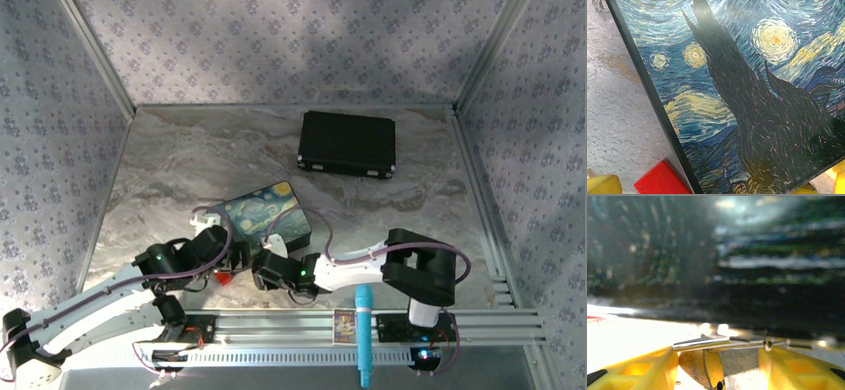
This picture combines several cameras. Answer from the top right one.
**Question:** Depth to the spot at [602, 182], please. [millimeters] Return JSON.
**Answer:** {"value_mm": 80}

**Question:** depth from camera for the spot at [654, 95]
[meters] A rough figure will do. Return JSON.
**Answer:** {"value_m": 0.12}

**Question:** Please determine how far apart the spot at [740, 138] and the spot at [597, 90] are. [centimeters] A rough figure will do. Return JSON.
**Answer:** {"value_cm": 15}

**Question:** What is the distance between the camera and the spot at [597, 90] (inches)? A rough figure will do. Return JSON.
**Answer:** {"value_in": 8}

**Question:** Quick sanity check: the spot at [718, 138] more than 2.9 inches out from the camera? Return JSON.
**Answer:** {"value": true}

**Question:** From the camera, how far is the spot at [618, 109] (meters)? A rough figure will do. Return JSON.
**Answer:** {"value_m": 0.20}

